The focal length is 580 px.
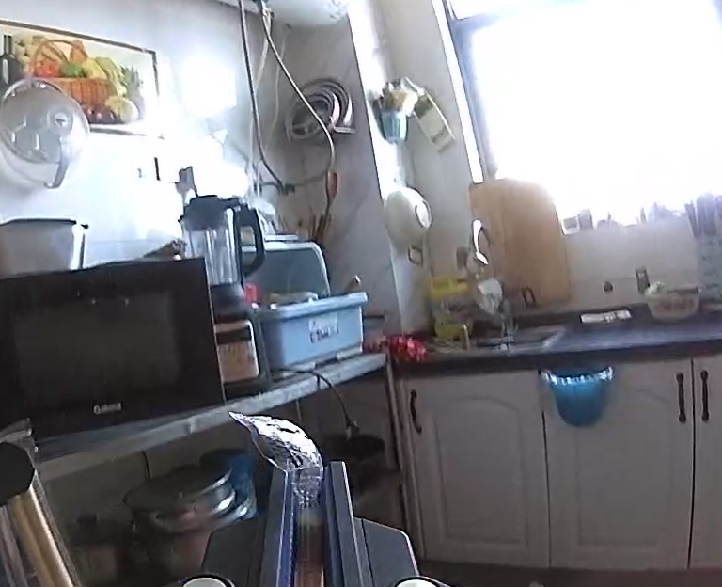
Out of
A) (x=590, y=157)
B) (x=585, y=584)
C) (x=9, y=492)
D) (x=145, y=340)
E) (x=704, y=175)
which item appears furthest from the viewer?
(x=590, y=157)

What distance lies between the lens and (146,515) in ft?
3.273

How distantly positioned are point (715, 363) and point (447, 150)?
127.9 centimetres

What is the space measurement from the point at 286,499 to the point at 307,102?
189.1cm

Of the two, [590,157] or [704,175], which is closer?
[704,175]

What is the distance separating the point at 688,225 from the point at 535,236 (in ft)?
1.820

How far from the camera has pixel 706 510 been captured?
48.29 inches

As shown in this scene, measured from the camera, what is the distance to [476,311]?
190.1 centimetres

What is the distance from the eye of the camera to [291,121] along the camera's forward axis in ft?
6.357

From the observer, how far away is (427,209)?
2165mm

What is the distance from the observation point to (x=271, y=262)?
162.3cm

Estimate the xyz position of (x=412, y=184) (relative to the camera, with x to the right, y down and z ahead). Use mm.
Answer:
(197, -413, 2167)

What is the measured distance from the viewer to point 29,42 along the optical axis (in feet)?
3.873

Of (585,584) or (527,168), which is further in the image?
(527,168)

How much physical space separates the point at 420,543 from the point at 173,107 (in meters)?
1.517

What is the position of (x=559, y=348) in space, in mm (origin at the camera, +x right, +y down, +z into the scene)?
(528, 138, 1460)

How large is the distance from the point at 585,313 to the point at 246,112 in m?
1.340

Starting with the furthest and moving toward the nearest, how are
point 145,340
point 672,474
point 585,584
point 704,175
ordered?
point 704,175, point 585,584, point 672,474, point 145,340

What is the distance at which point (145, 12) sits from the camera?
4.982 ft

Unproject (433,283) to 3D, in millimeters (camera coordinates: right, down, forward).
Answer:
(270, -38, 2135)

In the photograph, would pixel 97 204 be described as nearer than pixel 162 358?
No

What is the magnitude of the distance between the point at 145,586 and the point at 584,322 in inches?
59.36

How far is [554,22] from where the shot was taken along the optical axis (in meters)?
1.995
